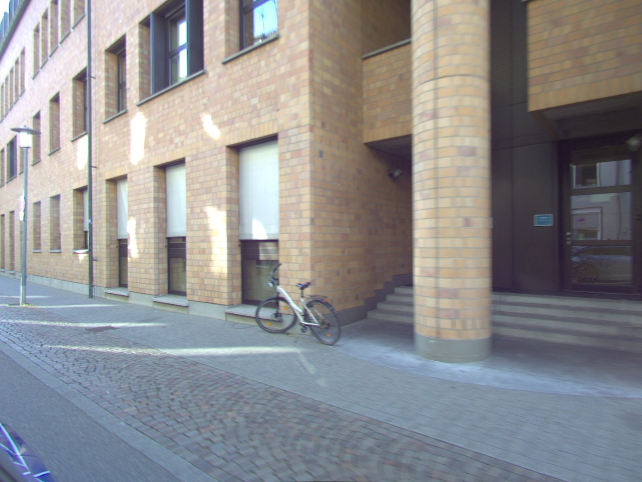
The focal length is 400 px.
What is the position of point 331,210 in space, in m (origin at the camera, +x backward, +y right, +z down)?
(-7.07, 0.19, -0.53)

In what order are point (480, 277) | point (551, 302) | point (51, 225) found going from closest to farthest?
point (480, 277), point (551, 302), point (51, 225)

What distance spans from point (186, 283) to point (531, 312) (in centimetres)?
749

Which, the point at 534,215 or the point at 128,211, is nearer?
the point at 534,215

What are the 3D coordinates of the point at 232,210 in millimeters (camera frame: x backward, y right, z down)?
(-8162, -1795, -601)

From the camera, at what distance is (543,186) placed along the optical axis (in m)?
7.83

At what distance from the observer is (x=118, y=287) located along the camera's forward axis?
1217 centimetres

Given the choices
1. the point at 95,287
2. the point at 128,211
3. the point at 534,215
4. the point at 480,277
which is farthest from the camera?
the point at 95,287

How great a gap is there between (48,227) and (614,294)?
1856 centimetres

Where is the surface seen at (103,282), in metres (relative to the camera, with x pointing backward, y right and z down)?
(-11.99, -6.44, 1.21)

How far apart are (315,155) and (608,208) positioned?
27.8 feet

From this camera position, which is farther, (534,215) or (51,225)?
(51,225)

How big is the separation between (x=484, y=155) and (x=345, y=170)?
9.31 feet

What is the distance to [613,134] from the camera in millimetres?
7466

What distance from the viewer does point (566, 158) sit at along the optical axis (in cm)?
790

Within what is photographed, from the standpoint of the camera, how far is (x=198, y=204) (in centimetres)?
861

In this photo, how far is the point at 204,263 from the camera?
8464 mm

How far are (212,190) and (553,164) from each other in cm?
681

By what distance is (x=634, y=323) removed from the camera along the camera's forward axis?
578 cm

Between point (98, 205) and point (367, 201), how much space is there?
29.1 ft

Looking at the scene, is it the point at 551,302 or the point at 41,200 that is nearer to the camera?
the point at 551,302

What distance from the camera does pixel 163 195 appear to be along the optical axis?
10.2 metres

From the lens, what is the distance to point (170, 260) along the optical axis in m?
10.3
